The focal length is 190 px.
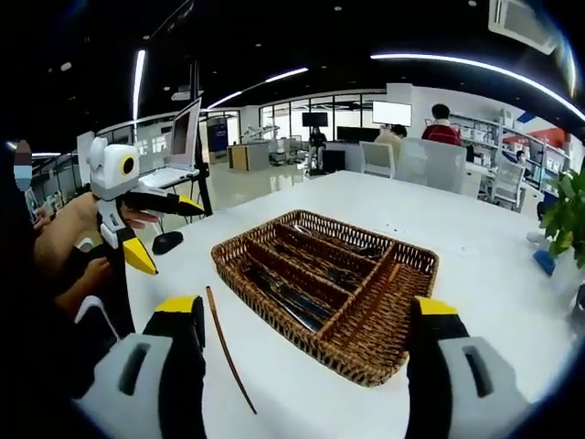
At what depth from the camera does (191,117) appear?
0.505m

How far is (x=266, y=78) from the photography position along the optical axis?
3.768m

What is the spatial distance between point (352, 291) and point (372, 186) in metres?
0.660

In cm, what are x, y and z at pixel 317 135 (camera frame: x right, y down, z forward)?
(33.9, -175.1, 400.5)

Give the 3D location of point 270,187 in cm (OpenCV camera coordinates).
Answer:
(-56.0, -47.5, 331.6)

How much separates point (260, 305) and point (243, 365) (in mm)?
89

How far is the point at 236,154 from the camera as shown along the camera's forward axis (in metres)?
4.566

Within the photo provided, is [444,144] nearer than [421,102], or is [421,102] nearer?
[444,144]

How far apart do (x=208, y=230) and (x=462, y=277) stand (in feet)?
2.103

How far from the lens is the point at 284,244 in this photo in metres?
0.421

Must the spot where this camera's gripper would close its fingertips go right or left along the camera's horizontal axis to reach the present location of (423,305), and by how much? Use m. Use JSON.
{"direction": "right", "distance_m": 0.054}

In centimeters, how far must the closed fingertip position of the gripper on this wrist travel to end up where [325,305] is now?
16.0

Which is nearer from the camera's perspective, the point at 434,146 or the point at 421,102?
the point at 434,146

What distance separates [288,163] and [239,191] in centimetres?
220.6

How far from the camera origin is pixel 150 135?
3.761 metres

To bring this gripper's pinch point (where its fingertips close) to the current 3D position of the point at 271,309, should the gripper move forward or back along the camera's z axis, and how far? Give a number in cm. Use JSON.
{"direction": "forward", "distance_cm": 8.6}

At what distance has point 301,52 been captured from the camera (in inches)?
108.62

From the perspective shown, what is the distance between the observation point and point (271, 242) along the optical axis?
429mm

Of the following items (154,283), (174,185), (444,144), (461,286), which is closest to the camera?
(461,286)

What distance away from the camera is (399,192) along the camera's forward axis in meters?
0.758

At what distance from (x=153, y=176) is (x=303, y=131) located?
5325 millimetres

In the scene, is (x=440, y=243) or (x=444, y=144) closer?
(x=440, y=243)

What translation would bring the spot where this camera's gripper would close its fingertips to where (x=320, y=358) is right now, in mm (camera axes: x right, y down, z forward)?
(10, 114, 53)

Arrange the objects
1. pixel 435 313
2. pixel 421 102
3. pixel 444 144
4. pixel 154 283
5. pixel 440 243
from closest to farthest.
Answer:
pixel 435 313 → pixel 154 283 → pixel 440 243 → pixel 444 144 → pixel 421 102

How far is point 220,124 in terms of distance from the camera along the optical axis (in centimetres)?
516.2

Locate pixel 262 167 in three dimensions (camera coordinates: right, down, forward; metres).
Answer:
(-0.997, -1.197, 4.712)

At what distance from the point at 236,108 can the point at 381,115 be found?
4.869 meters
